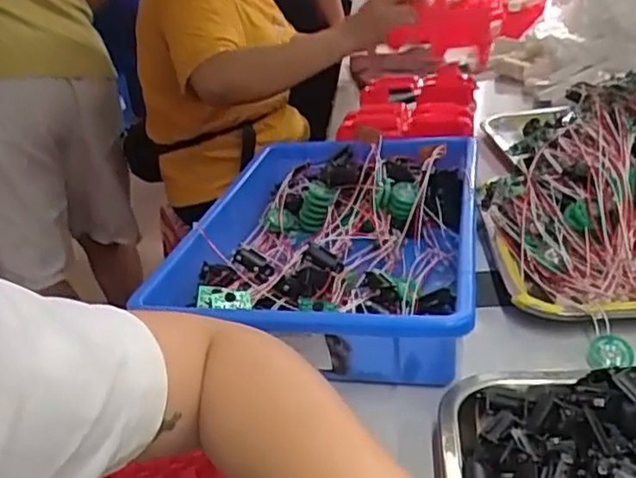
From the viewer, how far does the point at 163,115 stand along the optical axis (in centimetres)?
119.0

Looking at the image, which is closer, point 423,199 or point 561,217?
point 561,217

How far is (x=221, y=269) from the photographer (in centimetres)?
53.8

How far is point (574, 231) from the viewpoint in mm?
535

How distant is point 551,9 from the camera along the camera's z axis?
4.302ft

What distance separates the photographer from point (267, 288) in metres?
0.513

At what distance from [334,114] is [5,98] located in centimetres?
61.8

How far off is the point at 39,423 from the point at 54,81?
3.699 feet

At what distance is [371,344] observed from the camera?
42.9 centimetres

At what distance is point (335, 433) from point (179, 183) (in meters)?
0.993

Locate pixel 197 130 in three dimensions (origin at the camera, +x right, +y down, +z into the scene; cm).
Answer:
(-21.4, -19.3, 116.3)

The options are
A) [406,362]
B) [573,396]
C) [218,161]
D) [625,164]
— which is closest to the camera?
[573,396]

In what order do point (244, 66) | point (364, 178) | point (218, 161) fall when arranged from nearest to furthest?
point (364, 178)
point (244, 66)
point (218, 161)

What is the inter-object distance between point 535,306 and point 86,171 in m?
1.056

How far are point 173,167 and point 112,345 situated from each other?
94.9 centimetres

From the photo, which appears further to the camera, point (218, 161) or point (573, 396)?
point (218, 161)

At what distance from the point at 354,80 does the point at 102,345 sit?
1.044 m

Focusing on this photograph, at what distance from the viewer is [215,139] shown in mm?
1173

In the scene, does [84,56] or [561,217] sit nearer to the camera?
[561,217]

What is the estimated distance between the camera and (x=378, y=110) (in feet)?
2.538

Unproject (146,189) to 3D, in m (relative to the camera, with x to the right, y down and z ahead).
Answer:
(-0.395, -0.114, 1.507)

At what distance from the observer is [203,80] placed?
3.361ft

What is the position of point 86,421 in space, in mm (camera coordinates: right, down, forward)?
(-99, 78, 280)
